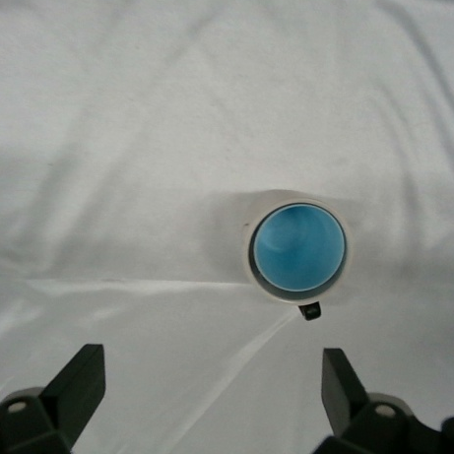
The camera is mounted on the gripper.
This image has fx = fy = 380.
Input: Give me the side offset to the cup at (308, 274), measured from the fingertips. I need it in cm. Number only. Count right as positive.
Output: 7.1
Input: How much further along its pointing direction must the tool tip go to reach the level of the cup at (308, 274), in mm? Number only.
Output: 170
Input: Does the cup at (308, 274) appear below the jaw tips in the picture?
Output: no
